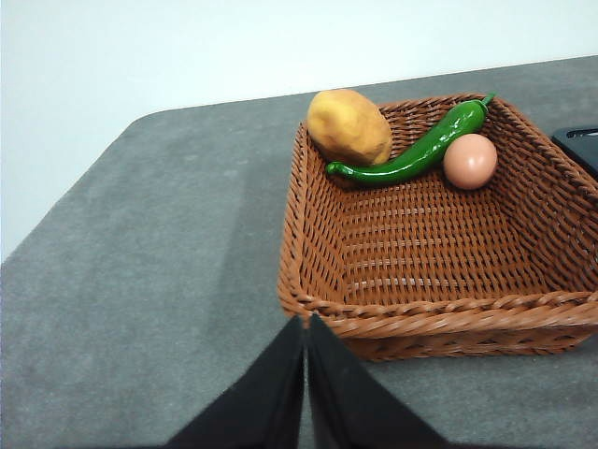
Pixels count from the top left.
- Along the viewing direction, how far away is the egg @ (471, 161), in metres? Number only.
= 0.347
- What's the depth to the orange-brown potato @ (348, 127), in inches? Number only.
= 13.8
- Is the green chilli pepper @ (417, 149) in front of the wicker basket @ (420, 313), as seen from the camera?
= no
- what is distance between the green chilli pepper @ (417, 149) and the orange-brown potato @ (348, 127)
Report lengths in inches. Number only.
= 3.0
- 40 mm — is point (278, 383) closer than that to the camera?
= no
